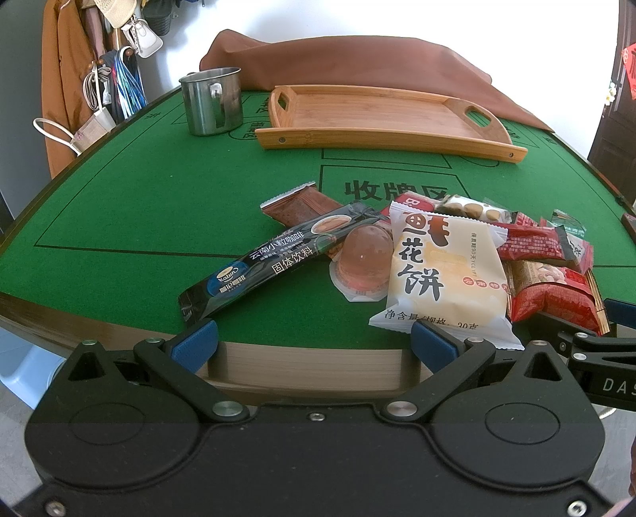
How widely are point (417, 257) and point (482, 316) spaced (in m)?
0.056

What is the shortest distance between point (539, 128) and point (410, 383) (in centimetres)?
74.1

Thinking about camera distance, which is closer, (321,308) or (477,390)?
(477,390)

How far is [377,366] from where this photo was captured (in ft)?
0.464

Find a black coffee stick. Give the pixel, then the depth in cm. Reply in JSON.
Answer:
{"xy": [274, 263], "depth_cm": 18.7}

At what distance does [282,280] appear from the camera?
19.8 centimetres

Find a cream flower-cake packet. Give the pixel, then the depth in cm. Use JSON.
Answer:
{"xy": [441, 271], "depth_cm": 17.0}

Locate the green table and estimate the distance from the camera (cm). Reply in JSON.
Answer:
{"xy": [139, 223], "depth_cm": 24.7}

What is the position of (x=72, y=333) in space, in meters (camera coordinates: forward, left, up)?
(0.142, 0.163, -0.055)

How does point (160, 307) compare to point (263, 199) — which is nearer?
point (160, 307)

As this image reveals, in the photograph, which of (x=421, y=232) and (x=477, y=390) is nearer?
(x=477, y=390)

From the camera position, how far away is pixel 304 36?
87.3cm

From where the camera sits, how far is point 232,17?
32.19 inches

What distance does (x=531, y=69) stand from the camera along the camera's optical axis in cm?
80.6

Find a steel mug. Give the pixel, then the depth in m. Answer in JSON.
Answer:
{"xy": [213, 100], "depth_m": 0.346}

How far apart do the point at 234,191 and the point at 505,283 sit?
0.809 ft

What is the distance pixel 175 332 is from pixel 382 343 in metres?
0.127

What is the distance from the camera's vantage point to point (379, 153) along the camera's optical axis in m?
0.344

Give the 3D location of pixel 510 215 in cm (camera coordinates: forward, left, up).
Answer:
(23.5, -18.2, 3.3)

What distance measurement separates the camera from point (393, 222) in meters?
0.199

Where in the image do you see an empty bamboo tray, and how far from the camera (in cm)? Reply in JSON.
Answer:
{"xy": [382, 119], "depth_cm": 41.6}

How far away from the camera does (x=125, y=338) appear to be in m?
0.146

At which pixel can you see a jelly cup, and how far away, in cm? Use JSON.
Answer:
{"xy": [364, 261], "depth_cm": 18.5}
